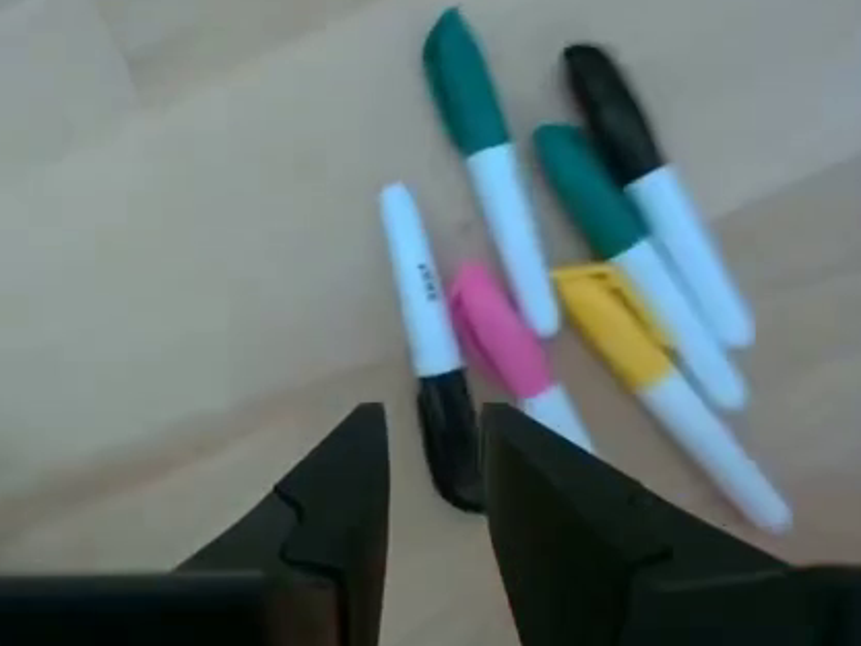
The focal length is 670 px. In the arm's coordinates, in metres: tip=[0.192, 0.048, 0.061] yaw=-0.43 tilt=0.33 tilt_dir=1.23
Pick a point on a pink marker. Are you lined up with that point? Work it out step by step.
Pink marker: pixel (498, 341)
Going straight down, the gripper lands at: (410, 370)
Error right in the picture: about 0.025 m
Error up in the picture: about 0.008 m
Picture right, in the arm's axes = (cos(yaw), sin(yaw)) = (cos(-0.43), sin(-0.43)) = (0.909, -0.417)
Picture up, in the arm's axes = (-sin(yaw), cos(yaw)) = (0.417, 0.909)
Move = error right * picture right + error up * picture up = 0.025 * (0.909, -0.417) + 0.008 * (0.417, 0.909) = (0.026, -0.003) m
Target = tip + move = (0.192, 0.048) + (0.026, -0.003) = (0.218, 0.045) m
Distance to move = sqrt(0.026^2 + (-0.003)^2) = 0.026 m
Lined up (within 0.02 m)? 0.026 >= 0.02, so no
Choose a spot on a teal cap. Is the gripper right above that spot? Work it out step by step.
Teal cap: pixel (453, 56)
Going straight down, the gripper lands at: (410, 370)
Error right in the picture: about 0.012 m
Error up in the picture: about 0.088 m
Picture right, in the arm's axes = (cos(yaw), sin(yaw)) = (cos(-0.43), sin(-0.43)) = (0.909, -0.417)
Picture up, in the arm's axes = (-sin(yaw), cos(yaw)) = (0.417, 0.909)
Move = error right * picture right + error up * picture up = 0.012 * (0.909, -0.417) + 0.088 * (0.417, 0.909) = (0.048, 0.075) m
Target = tip + move = (0.192, 0.048) + (0.048, 0.075) = (0.240, 0.123) m
Distance to move = sqrt(0.048^2 + 0.075^2) = 0.089 m
Lined up (within 0.02 m)? 0.089 >= 0.02, so no
